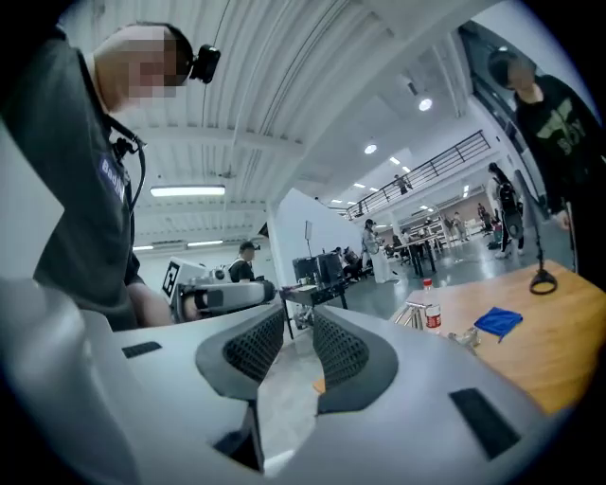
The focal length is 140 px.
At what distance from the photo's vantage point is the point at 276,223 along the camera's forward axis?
3.216 m

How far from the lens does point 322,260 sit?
365.6 cm

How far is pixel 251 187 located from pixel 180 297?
9.299 feet

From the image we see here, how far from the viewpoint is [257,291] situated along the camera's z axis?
166 millimetres

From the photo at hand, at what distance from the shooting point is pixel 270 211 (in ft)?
10.600

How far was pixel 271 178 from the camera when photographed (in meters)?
2.565

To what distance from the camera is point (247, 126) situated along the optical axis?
1442 mm

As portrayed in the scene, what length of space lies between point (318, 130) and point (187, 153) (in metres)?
1.803

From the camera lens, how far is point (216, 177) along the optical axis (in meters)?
2.102

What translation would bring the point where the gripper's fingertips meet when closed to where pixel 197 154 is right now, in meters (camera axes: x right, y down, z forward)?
(-1.453, -1.202, 1.454)

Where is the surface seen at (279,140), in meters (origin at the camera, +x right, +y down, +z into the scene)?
(-0.314, -1.347, 1.758)

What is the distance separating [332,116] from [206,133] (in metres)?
1.481

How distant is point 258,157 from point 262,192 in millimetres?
1018

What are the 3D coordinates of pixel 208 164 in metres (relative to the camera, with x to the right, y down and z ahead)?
(-1.404, -1.097, 1.785)

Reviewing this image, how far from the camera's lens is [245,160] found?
196.7 cm

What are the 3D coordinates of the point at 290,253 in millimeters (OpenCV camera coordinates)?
(-275, 361, 3194)

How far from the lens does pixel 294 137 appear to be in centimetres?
181.2

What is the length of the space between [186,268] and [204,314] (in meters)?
0.076

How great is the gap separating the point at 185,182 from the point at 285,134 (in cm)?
182.5
